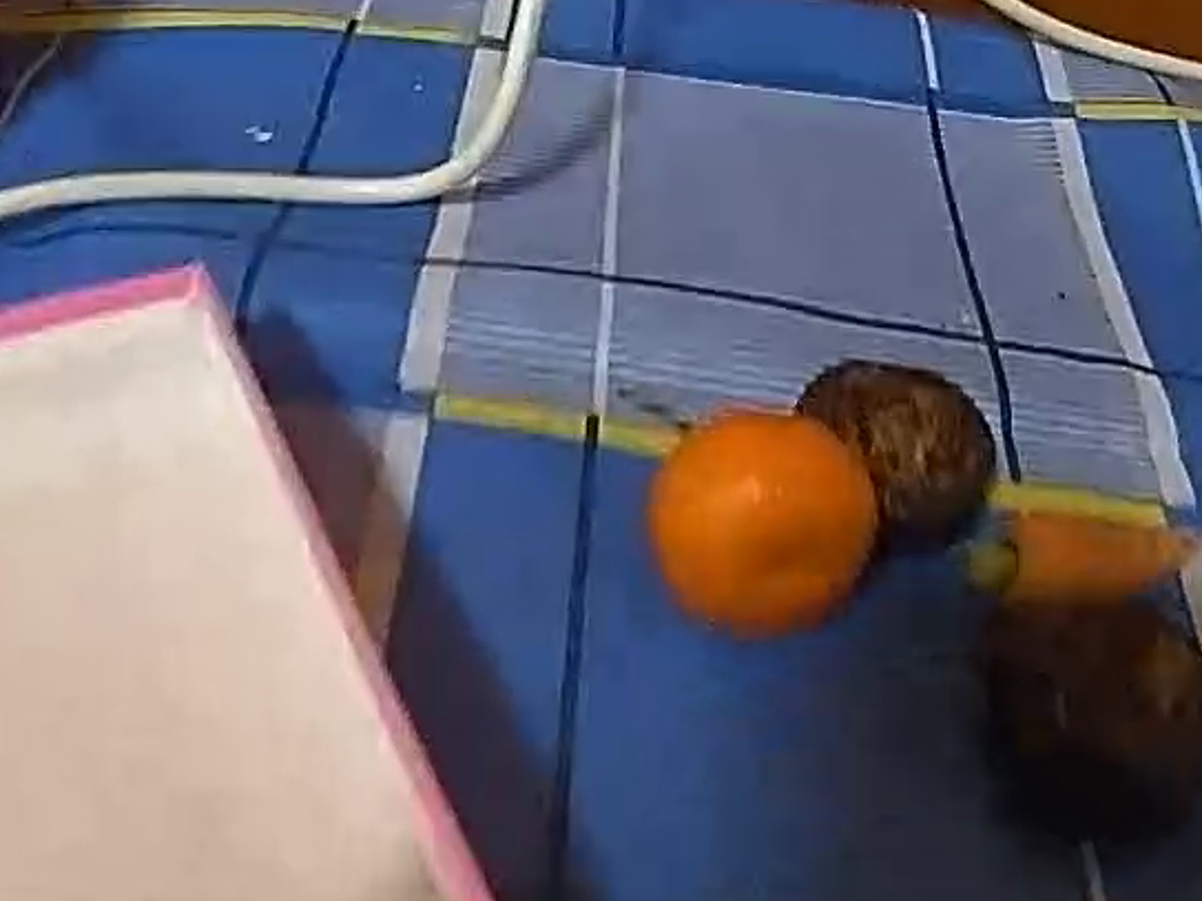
Operator: Does the dark rough fruit at (897,450) have to move left or right to be centred horizontally in the picture?
Robot: left
Operator: Based on the image, is the large orange at (764,516) less than 92 millimetres across? Yes or no?
Robot: yes
Operator: Which 3D move takes the dark rough fruit at (897,450) to the large orange at (764,516), stated as camera left/right, up/down and forward/back distances? (in mm)
Robot: left: 31 millimetres; down: 13 millimetres; back: 30 millimetres
